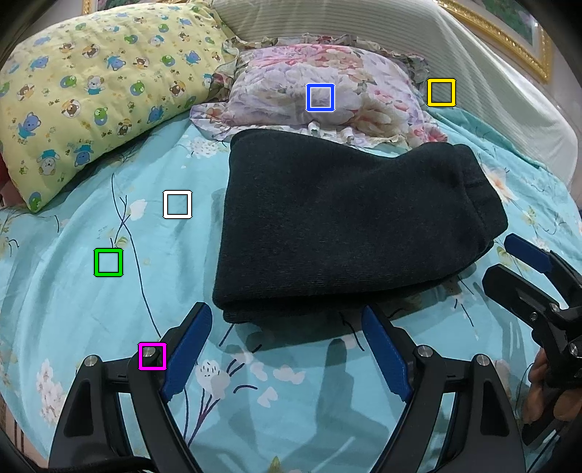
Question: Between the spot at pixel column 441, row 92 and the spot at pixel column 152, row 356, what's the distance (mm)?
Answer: 638

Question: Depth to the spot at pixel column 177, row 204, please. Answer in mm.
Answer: 205

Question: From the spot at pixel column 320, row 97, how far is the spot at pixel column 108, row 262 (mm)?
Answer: 358

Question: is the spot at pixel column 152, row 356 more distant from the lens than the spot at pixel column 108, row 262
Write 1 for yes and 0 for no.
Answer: 0

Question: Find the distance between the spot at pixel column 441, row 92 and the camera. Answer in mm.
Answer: 340

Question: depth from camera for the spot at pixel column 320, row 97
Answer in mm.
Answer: 298

